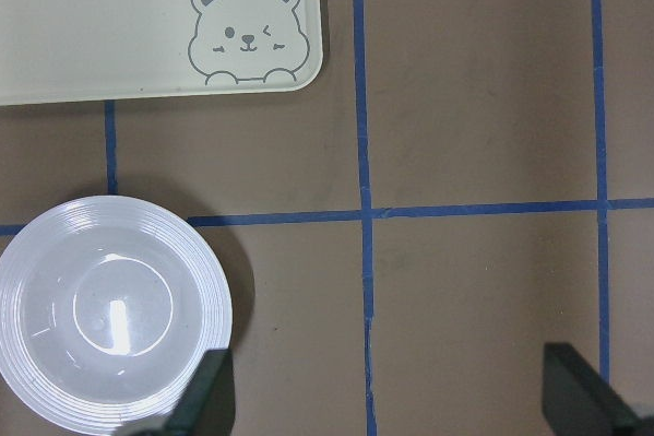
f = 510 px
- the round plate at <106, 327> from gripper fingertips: 16.5 in
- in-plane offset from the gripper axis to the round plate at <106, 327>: 9.6 in left / 5.0 in down
